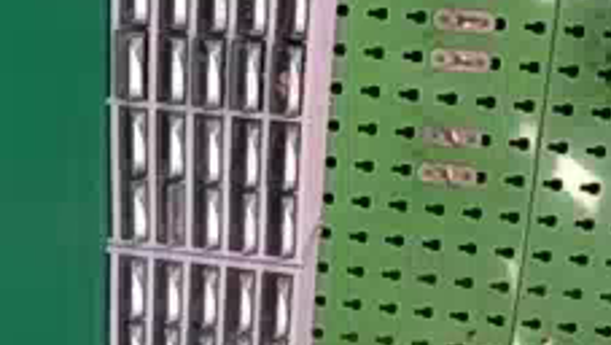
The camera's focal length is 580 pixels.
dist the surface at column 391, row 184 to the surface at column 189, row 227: 26.8 cm
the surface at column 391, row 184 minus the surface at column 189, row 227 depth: 10.5 cm
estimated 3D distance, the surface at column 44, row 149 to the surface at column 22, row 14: 12.2 cm
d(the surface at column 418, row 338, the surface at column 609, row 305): 26.5 cm
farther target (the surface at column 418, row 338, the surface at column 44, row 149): the surface at column 418, row 338
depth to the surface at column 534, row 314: 77.8 cm
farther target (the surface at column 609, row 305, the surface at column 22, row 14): the surface at column 609, row 305
